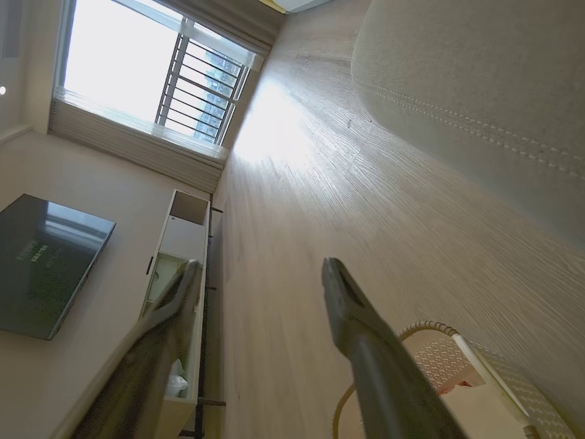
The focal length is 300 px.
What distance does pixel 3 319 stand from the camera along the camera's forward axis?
1.356 m

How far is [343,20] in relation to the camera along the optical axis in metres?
1.504

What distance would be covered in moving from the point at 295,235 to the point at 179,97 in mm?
3080

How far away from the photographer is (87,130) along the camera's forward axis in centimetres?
324.7

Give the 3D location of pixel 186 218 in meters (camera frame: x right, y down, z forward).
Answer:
(-0.910, -0.003, 2.503)

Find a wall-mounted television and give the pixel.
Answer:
(9,266)

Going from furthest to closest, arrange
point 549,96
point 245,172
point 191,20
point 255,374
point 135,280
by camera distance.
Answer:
point 191,20, point 245,172, point 135,280, point 255,374, point 549,96

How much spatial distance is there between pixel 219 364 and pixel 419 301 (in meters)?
1.384

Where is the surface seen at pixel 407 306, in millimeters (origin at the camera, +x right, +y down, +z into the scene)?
(237, 182, 657)

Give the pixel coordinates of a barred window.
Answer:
(162,74)

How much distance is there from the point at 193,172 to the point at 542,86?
3.856m

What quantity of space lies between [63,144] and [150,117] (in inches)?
40.93

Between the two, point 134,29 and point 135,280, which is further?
point 134,29

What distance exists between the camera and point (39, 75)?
2.839 meters

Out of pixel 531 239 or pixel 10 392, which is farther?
pixel 10 392

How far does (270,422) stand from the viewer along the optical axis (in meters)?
0.997

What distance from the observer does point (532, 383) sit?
42.9 cm

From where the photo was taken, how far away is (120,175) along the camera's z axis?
3186 mm

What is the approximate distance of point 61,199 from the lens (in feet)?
7.927

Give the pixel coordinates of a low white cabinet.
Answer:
(180,243)
